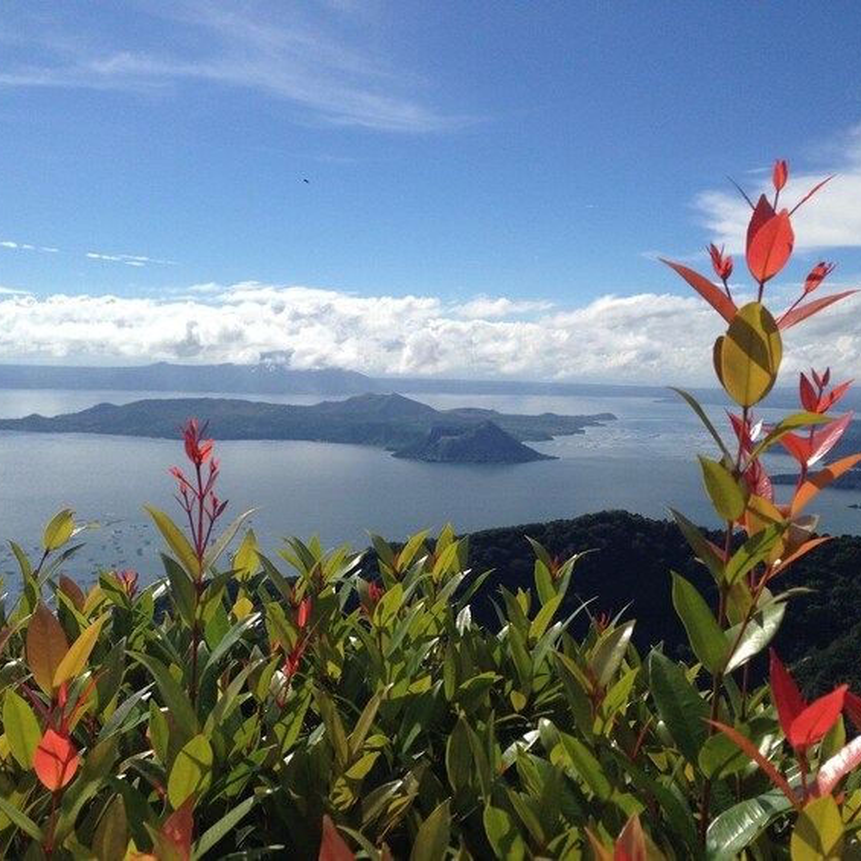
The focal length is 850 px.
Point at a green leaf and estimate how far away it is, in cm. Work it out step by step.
Pixel: (678, 704)
Opposite edges: (654, 649), (698, 759)
Size in the image = √((698 - 654)² + (759 - 649)²) = 118 px
Real size ≈ 6.7 cm
Distance from the camera = focal length · real size / size in the image = 850 · 6.7 / 118 = 48.3 cm
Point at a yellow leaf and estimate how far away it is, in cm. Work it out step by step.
Pixel: (748, 355)
Opposite edges: (742, 406), (756, 302)
Size in the image = √((756 - 742)² + (406 - 302)²) = 105 px
Real size ≈ 5.4 cm
Distance from the camera = focal length · real size / size in the image = 850 · 5.4 / 105 = 43.7 cm
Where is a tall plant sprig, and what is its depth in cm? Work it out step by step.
Pixel: (741, 457)
Opposite edges: (704, 828), (782, 160)
Size in the image = √((782 - 704)² + (828 - 160)²) = 673 px
Real size ≈ 36.2 cm
Distance from the camera = focal length · real size / size in the image = 850 · 36.2 / 673 = 45.7 cm
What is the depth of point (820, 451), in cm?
48.5
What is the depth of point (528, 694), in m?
0.778
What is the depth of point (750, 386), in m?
0.441
